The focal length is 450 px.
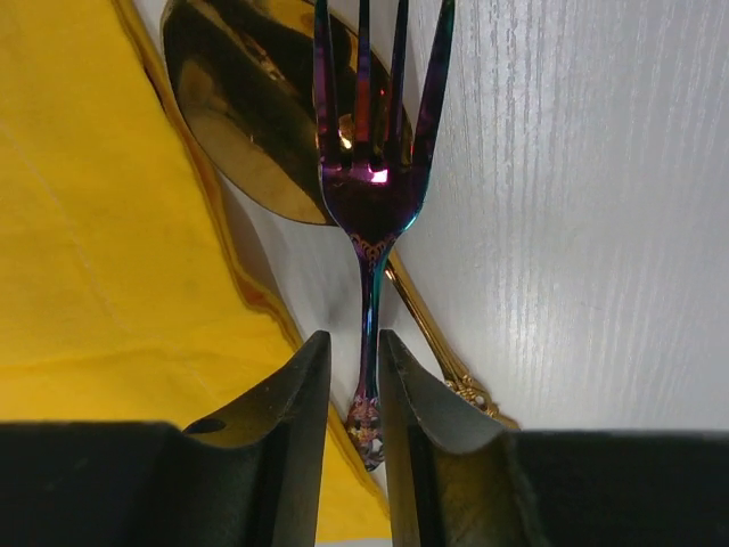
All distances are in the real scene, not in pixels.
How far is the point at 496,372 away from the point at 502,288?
42 millimetres

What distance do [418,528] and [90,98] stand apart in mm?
112

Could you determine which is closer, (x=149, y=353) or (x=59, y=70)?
(x=59, y=70)

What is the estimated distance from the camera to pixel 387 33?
3.65 inches

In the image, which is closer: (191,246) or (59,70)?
(59,70)

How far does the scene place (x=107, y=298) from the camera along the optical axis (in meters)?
0.142

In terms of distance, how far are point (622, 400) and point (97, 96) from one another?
20.2cm

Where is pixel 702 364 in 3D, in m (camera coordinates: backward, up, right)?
(-0.161, -0.032, 0.123)

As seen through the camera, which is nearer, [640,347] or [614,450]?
[614,450]

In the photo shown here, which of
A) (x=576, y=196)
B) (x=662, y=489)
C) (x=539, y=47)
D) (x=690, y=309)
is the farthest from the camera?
(x=690, y=309)

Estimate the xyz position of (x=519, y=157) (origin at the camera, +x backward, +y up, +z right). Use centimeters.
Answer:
(-11.1, 3.0, 3.9)

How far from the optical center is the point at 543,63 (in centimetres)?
9.7

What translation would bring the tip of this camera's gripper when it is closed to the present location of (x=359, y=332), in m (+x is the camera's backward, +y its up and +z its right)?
(-0.004, 0.001, 0.002)

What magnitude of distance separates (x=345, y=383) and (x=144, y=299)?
0.078 metres

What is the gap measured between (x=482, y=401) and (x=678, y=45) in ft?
0.426

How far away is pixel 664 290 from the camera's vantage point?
0.138 metres

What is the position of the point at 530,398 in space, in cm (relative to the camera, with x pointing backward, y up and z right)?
(-17.7, -4.8, 6.6)

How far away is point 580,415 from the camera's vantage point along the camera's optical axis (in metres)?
0.184

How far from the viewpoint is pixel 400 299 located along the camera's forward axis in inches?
5.62

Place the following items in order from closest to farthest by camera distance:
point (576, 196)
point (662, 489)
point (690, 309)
point (662, 489)
point (576, 196)
point (690, 309)

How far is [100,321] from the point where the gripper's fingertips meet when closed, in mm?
86

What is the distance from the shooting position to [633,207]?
11.9 cm

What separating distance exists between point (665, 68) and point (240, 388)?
16.3 cm

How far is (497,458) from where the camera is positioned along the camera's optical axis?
36mm

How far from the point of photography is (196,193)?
0.382 ft

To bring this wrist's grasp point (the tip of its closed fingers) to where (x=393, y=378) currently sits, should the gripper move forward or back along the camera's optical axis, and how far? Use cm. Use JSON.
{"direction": "back", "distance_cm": 4.6}

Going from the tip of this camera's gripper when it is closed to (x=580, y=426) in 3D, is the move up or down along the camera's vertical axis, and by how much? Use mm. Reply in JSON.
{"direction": "down", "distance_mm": 44}
